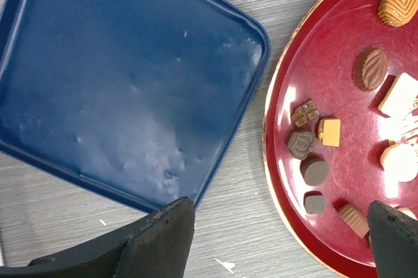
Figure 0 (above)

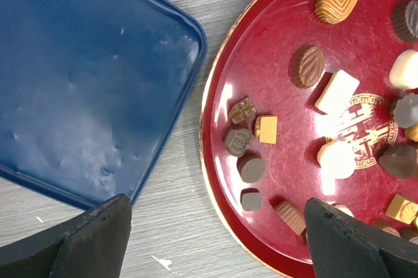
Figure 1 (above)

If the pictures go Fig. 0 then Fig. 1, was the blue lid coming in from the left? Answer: no
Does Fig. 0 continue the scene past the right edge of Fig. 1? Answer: no
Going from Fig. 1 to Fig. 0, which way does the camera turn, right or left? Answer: left
